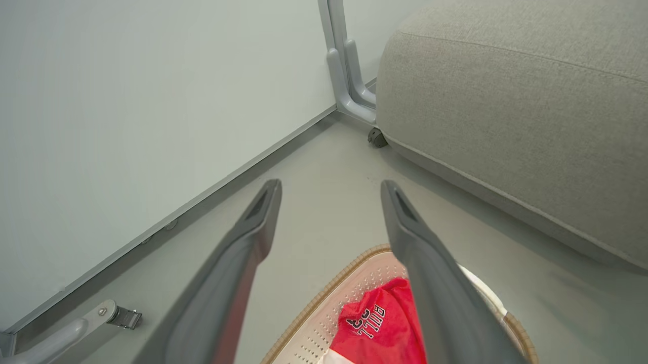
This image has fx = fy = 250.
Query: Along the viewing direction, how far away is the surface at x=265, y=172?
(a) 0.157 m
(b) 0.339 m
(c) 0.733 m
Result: c
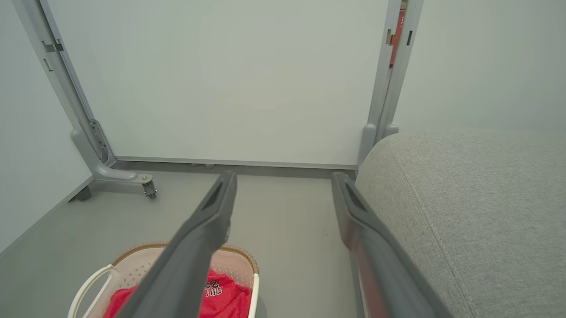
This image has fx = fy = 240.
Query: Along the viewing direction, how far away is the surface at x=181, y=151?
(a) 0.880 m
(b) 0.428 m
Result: a
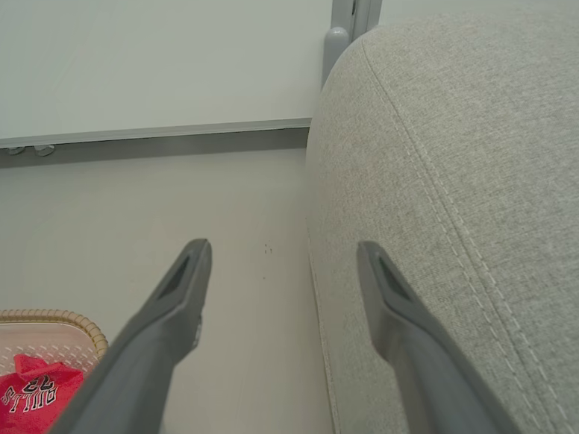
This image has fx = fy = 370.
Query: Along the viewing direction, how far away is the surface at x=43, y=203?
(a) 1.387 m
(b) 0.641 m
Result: b
